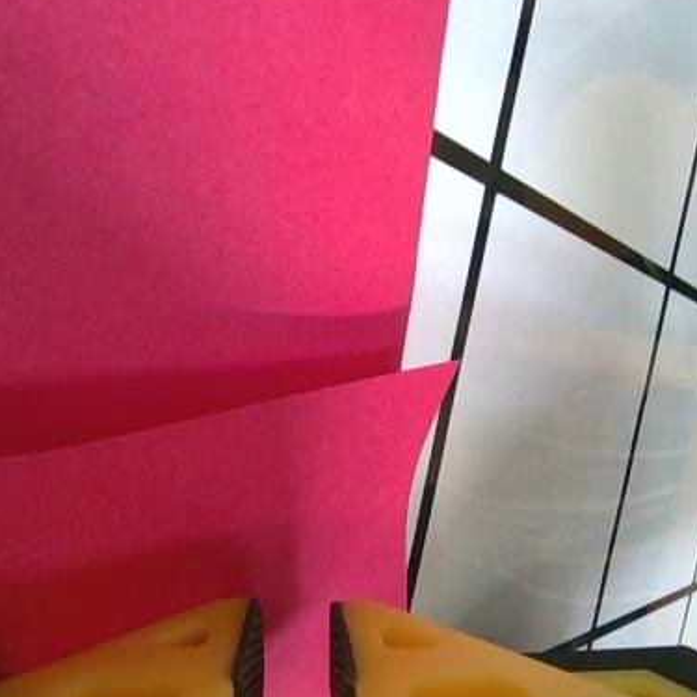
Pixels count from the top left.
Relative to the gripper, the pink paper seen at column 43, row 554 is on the left.
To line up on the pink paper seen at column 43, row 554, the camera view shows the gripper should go up.
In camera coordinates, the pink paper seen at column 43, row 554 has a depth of 7 cm.
